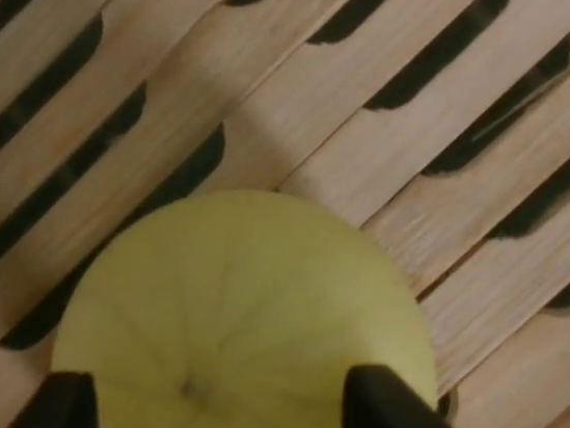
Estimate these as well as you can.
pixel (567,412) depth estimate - 6.4 inches
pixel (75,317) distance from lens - 5.2 inches
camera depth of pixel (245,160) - 6.3 inches
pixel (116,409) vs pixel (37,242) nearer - pixel (116,409)
